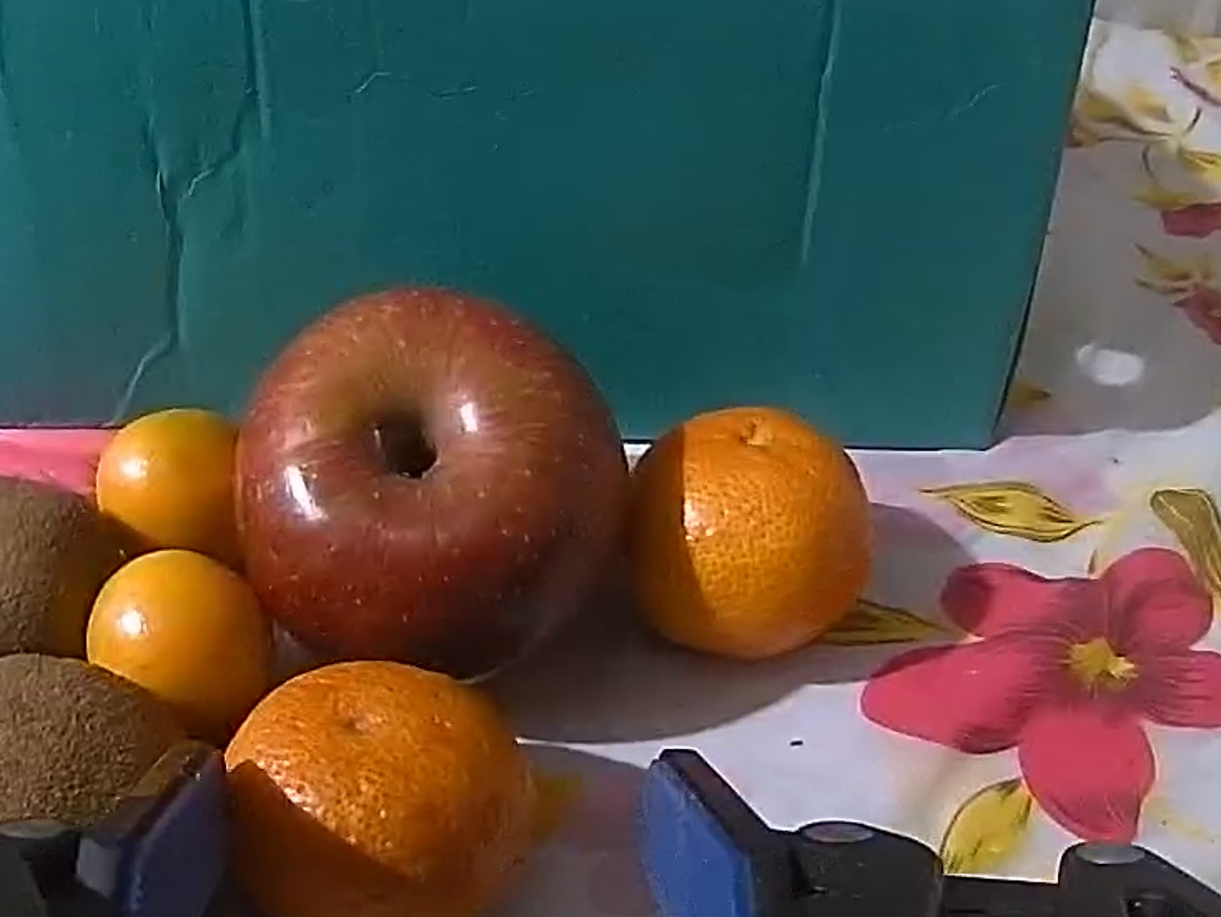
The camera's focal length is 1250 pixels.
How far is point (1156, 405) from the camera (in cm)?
27.0
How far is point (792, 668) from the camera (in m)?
0.212
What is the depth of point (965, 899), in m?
0.087
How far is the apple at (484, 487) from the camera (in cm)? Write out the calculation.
Real size ≈ 6.2 cm
Opposite edges: (237, 450), (624, 509)
Size in the image = sqrt((624 - 237)^2 + (509 - 450)^2) = 391 px
Distance from the camera = focal length * real size / size in the image = 1250 * 6.2 / 391 = 19.8 cm
